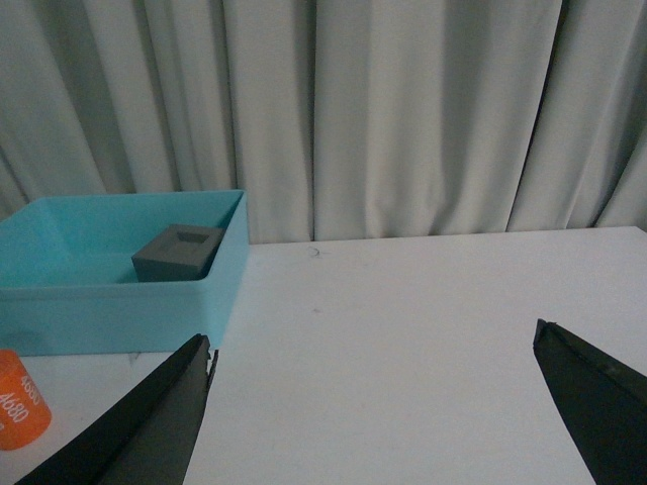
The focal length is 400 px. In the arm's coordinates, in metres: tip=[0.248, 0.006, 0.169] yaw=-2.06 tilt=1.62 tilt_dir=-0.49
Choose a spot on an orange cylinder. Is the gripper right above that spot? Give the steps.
Orange cylinder: at (25, 414)
Spot straight below the gripper: below the picture
Offset right in the picture: about -0.278 m
Offset up in the picture: about 0.162 m
Picture right, in the arm's axes = (cos(yaw), sin(yaw)) = (cos(-2.06), sin(-2.06)) = (-0.470, -0.883)
Picture up, in the arm's axes = (-sin(yaw), cos(yaw)) = (0.883, -0.470)
Move = offset right * picture right + offset up * picture up = -0.278 * (-0.470, -0.883) + 0.162 * (0.883, -0.470) = (0.274, 0.169) m
Target = tip + move = (0.248, 0.006) + (0.274, 0.169) = (0.522, 0.175) m
Distance to move = sqrt(0.274^2 + 0.169^2) = 0.322 m
Lined up (within 0.02 m)? 0.322 >= 0.02, so no
